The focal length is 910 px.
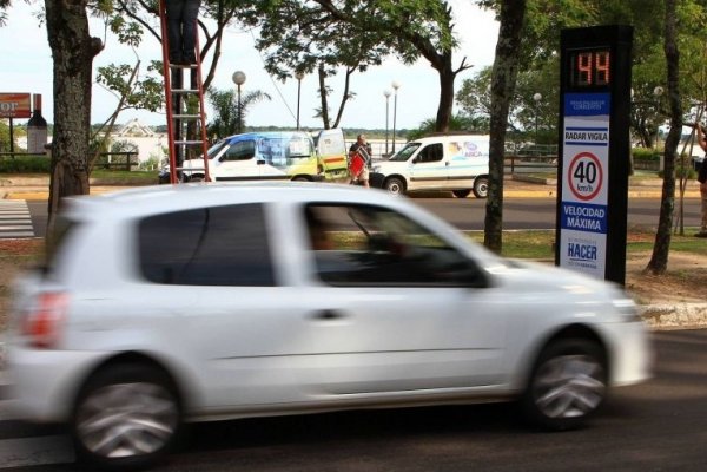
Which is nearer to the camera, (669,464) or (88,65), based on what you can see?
(669,464)

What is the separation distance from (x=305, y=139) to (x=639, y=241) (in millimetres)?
11263

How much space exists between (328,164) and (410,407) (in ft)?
67.5

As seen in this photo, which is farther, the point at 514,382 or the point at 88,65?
the point at 88,65

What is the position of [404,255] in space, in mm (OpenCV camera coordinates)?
(311, 118, 5539)

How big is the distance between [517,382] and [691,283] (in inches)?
257

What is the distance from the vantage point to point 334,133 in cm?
2705

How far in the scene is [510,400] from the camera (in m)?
5.78

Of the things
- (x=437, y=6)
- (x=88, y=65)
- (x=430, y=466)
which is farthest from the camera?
(x=437, y=6)

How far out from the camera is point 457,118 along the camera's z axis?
156 ft

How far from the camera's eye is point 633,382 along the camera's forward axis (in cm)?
602

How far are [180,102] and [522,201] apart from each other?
16144 millimetres

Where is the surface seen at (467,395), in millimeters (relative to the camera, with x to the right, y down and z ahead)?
(697, 978, 5586)

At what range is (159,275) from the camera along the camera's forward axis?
5000 millimetres

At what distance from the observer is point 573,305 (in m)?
5.72

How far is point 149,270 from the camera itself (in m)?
4.99

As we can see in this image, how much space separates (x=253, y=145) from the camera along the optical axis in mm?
24750

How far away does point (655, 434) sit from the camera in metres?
5.82

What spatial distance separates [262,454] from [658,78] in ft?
102

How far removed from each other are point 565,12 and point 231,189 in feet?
77.1

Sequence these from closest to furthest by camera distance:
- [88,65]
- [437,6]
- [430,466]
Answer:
[430,466] < [88,65] < [437,6]

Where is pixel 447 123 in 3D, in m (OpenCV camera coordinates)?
(3.45, -4.15, 33.59)
